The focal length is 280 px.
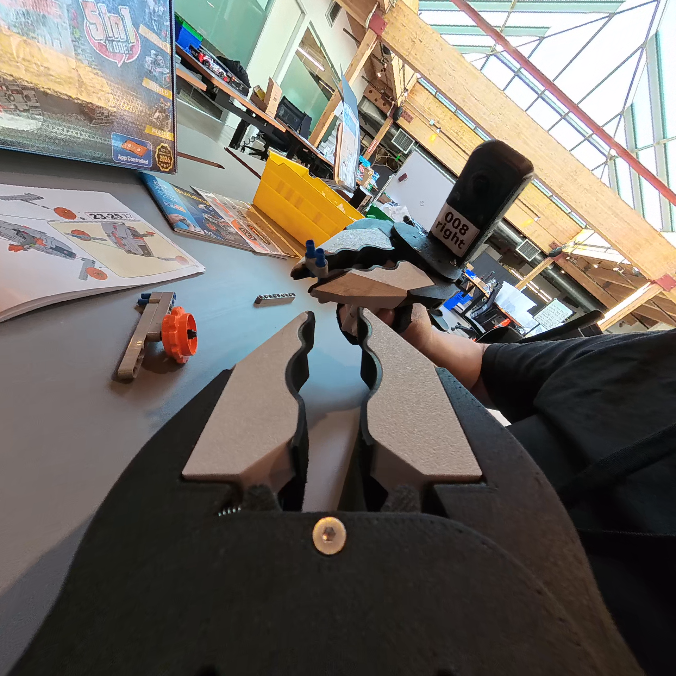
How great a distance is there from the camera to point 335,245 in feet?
0.583

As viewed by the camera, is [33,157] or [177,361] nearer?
[177,361]

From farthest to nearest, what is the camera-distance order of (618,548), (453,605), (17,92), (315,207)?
(315,207)
(17,92)
(618,548)
(453,605)

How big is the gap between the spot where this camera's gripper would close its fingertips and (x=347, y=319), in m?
0.049

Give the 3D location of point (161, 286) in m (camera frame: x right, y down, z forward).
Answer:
(-0.157, -0.046, 0.253)

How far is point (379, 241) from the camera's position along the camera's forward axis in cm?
21.3

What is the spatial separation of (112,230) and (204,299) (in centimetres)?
10.2

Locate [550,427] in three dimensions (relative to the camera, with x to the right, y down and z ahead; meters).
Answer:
(0.229, 0.096, 0.305)

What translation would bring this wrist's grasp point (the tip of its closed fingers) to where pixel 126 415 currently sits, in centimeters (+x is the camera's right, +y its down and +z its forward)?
(-11.9, 5.8, 0.8)

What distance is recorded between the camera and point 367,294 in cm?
16.9

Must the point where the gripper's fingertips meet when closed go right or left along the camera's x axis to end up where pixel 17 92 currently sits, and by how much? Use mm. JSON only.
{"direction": "left", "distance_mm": 246}

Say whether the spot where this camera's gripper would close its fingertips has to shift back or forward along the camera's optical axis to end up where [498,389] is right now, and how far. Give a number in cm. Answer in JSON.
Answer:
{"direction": "forward", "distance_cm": 24.8}

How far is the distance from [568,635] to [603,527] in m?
0.252

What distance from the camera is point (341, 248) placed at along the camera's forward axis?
0.586 feet

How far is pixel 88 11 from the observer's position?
24.4 cm

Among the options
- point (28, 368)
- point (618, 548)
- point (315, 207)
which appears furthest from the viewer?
point (315, 207)

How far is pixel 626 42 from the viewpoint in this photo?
4.603 meters

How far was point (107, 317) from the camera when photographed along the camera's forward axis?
0.197 m

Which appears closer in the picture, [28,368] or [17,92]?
[28,368]

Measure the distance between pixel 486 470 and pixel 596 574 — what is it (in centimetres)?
22.8

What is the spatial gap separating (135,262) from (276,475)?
26.3cm

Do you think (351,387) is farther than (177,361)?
Yes

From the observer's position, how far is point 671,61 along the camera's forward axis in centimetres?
438.2

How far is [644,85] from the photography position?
4.761 metres

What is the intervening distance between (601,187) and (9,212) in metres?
7.217

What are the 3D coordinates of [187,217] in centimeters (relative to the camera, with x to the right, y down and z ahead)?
(-19.2, -15.3, 36.0)

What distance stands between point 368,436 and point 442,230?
232 millimetres
